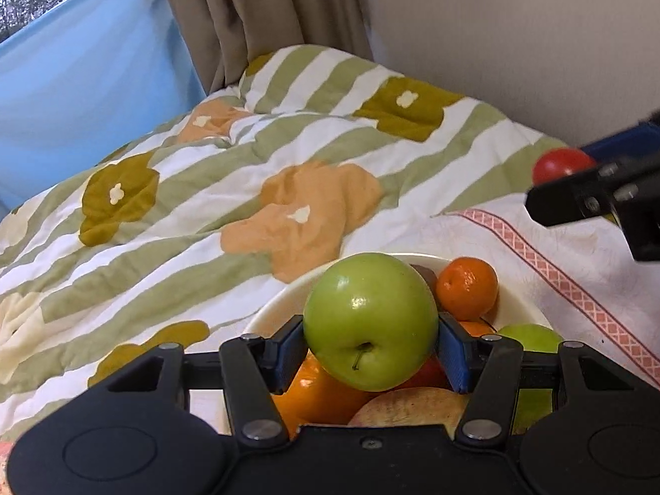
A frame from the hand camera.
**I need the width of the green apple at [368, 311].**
48 mm

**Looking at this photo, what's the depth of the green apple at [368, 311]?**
121 mm

